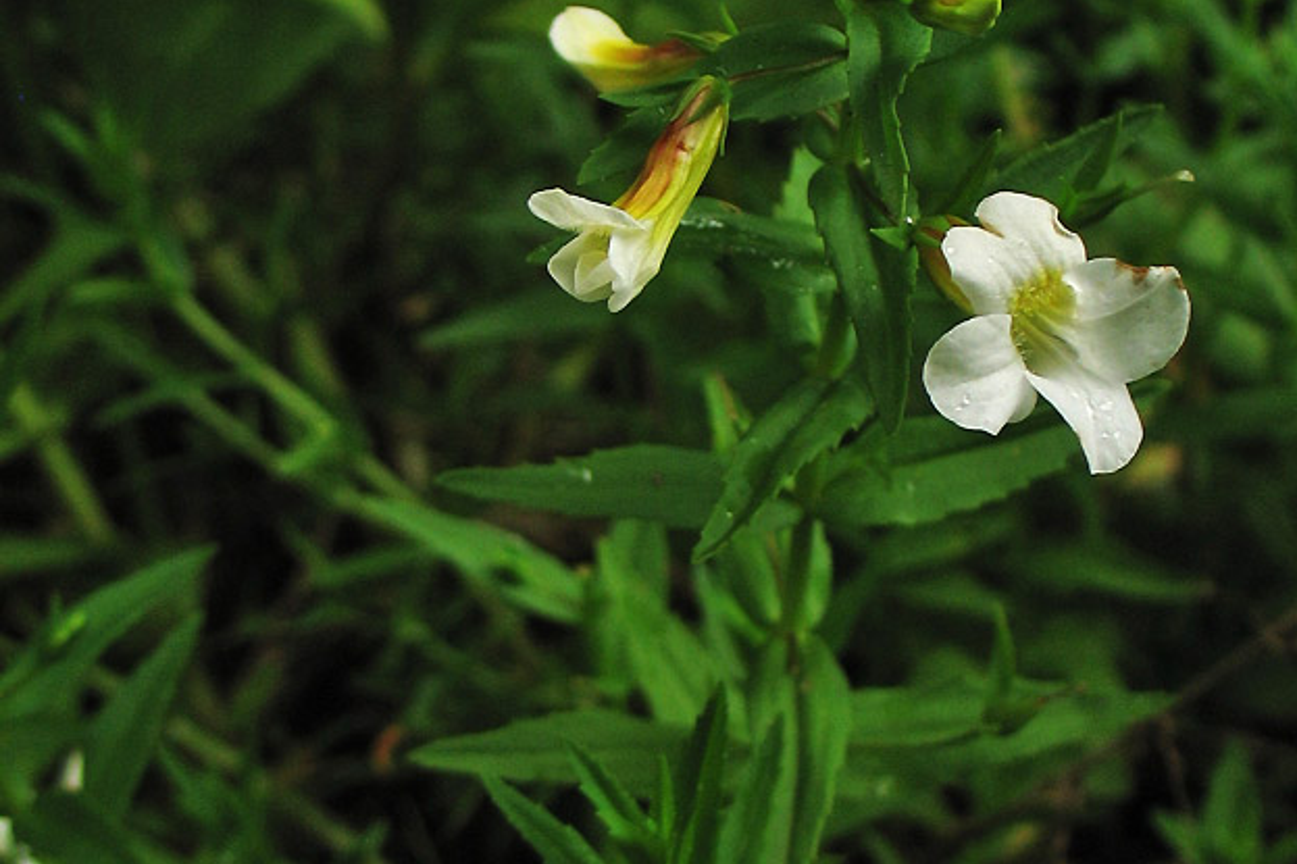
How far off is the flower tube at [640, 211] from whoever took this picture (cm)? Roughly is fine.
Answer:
20 cm
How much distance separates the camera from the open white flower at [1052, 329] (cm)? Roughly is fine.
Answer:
20 cm
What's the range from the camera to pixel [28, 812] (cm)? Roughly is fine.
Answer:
25 cm
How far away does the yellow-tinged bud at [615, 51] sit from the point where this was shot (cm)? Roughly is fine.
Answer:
21 cm
